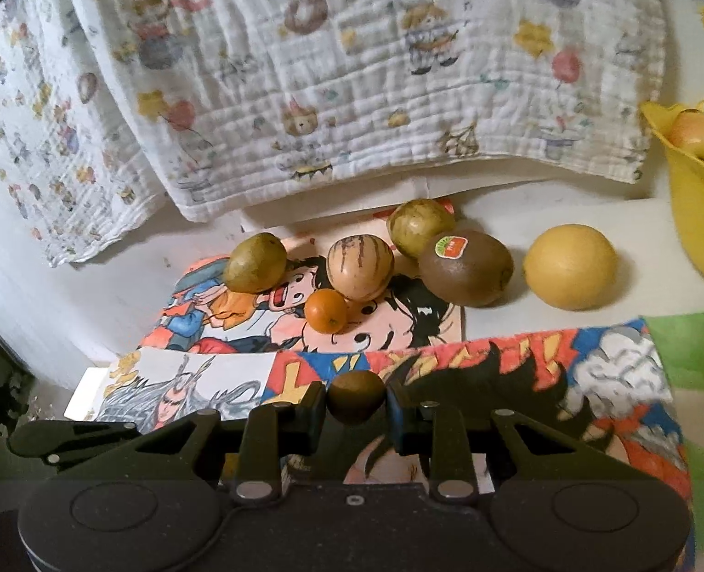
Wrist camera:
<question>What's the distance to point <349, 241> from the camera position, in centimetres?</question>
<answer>26.3 centimetres</answer>
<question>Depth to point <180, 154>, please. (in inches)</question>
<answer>10.1 inches</answer>
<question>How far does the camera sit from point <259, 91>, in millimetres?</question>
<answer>242 millimetres</answer>
